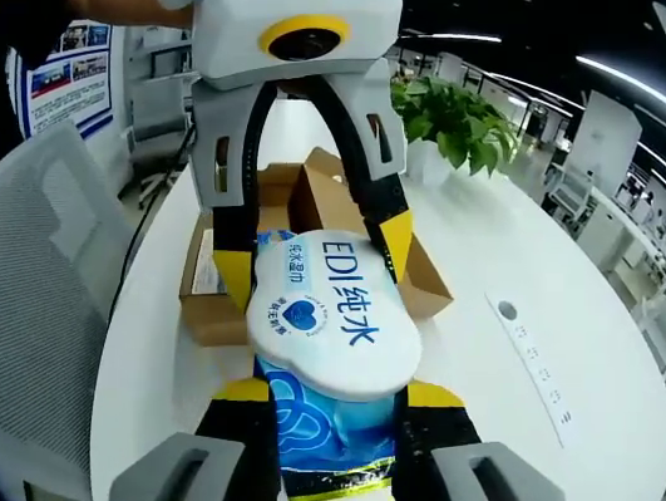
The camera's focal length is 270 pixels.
Judging from the image, how far is the brown cardboard shoe box seen at 212,312 from the round white table seen at 517,399 in cm? Answer: 38.0 cm
How far off is the round white table seen at 517,399 from whoever took this picture in cm? Answer: 24.3 cm
If you measured straight from the inset socket strip seen at 534,366 to the potted plant seen at 454,122 with a ruler, what would you get in cm? Answer: 53.7 cm
Is the separation between the brown cardboard shoe box seen at 212,312 and the camera under 10 cm? True or false? Answer: false
Hey, which is nearer the camera, the potted plant seen at 454,122 or the inset socket strip seen at 534,366? Answer: the inset socket strip
How far away from the viewer does pixel 327,470 sit in cm? Answer: 8.2 cm
Where along the depth axis is pixel 348,249, counting from the camera in cm? Answer: 14.7 cm
What margin of depth does pixel 459,73 have over pixel 334,389 in cm? Answer: 482.7 cm
